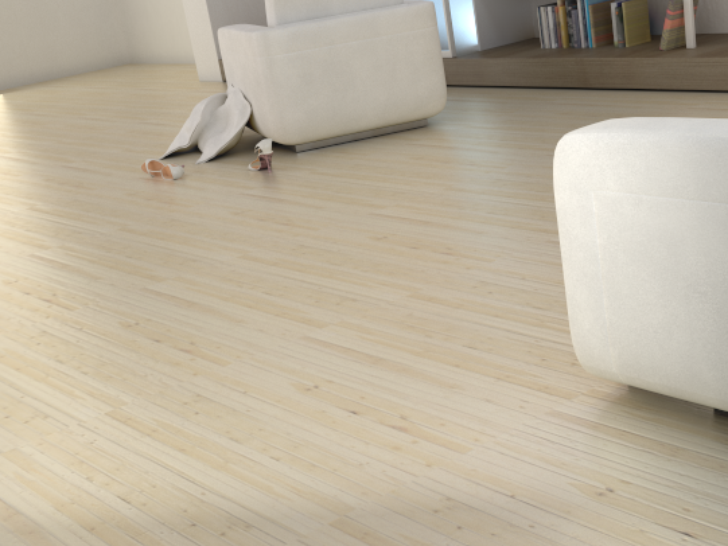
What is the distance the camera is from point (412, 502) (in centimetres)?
210

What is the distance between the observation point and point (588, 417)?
2.31m

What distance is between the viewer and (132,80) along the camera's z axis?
1033cm

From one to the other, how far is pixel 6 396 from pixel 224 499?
1008 millimetres

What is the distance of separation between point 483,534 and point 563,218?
2.11 ft

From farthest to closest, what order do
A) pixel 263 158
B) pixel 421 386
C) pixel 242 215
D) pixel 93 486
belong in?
pixel 263 158, pixel 242 215, pixel 421 386, pixel 93 486

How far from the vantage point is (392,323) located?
307 centimetres

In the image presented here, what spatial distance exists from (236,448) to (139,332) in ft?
3.21

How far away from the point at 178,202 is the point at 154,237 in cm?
58

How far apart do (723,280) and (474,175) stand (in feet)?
8.81

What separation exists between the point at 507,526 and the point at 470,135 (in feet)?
12.0

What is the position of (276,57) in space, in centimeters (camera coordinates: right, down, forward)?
(-39, -97, 549)

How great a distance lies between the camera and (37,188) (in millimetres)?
5877

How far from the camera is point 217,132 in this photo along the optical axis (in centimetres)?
607

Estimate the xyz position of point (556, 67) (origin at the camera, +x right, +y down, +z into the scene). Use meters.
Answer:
(1.02, -1.08, 6.31)

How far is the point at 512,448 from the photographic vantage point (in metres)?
2.24

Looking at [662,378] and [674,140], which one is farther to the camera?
[662,378]

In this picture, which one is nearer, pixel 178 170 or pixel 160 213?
pixel 160 213

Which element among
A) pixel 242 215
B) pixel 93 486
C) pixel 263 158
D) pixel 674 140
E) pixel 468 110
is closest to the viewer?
pixel 674 140

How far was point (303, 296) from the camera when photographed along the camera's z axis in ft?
11.3

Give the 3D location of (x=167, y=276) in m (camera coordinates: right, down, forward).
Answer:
(-0.63, 0.01, 3.90)

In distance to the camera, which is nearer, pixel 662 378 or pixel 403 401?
pixel 662 378

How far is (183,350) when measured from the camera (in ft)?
10.3
